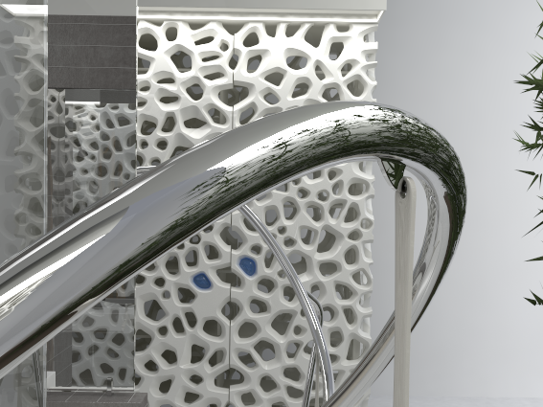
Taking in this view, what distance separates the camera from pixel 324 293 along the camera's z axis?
596cm

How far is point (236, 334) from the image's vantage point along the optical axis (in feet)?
19.6

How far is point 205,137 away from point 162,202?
538cm

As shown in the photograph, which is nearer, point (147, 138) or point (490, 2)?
point (147, 138)

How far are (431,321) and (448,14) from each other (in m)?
2.95

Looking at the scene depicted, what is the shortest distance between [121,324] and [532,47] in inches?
231

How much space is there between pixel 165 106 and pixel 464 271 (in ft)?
12.1

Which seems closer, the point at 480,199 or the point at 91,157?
the point at 91,157

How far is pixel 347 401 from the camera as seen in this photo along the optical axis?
2174 mm

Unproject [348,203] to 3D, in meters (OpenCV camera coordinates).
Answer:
(0.54, 0.00, 5.94)

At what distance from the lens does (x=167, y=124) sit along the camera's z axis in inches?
279

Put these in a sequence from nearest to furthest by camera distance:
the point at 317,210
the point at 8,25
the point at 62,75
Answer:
the point at 8,25
the point at 62,75
the point at 317,210

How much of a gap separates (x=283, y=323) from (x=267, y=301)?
999 millimetres

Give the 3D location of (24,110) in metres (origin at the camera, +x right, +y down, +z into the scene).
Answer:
(-0.54, -0.20, 1.88)

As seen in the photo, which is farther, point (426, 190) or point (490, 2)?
point (490, 2)

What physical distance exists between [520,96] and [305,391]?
4577 millimetres

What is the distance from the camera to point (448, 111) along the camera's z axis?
8209 mm

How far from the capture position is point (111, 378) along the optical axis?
3.68m

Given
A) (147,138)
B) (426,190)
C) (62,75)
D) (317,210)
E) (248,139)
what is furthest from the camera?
(317,210)

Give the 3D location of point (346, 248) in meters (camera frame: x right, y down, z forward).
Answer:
(0.52, 0.32, 5.94)

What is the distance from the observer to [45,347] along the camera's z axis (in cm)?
206

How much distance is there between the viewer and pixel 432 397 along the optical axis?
26.7ft

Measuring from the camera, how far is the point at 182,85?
235 inches
